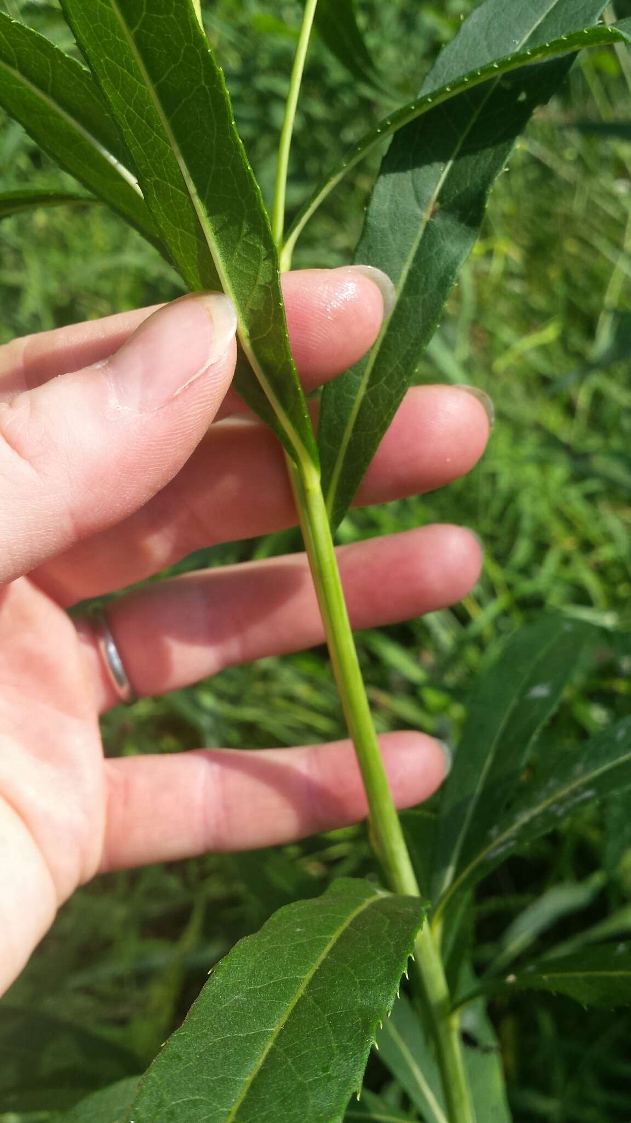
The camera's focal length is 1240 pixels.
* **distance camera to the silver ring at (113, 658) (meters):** 0.243
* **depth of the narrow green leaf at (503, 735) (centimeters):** 22.6
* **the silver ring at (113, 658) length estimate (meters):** 0.020
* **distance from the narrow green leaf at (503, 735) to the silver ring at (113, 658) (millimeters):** 77
